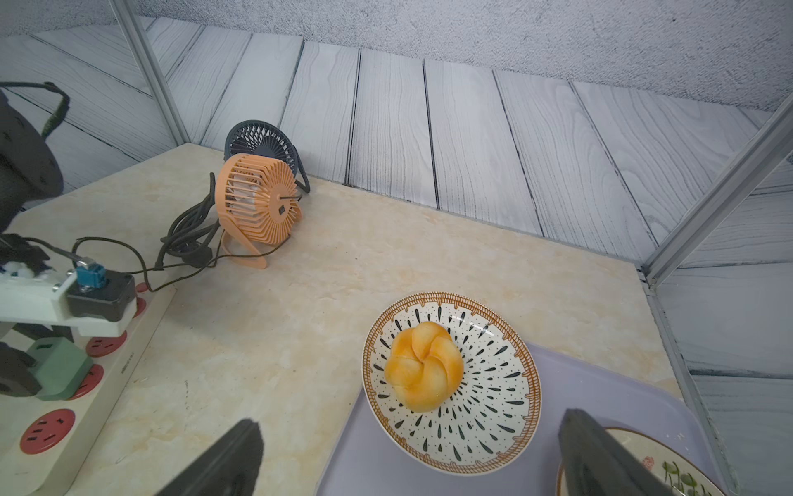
What left-right shift would put the TCP in line with the orange fan, in cm? A rough figure will do. Spell it out.
Left twenty centimetres.
If the gripper moves 60 centimetres in the direction it points, is it still short of the orange fan, or not? Reply YES or NO.
NO.
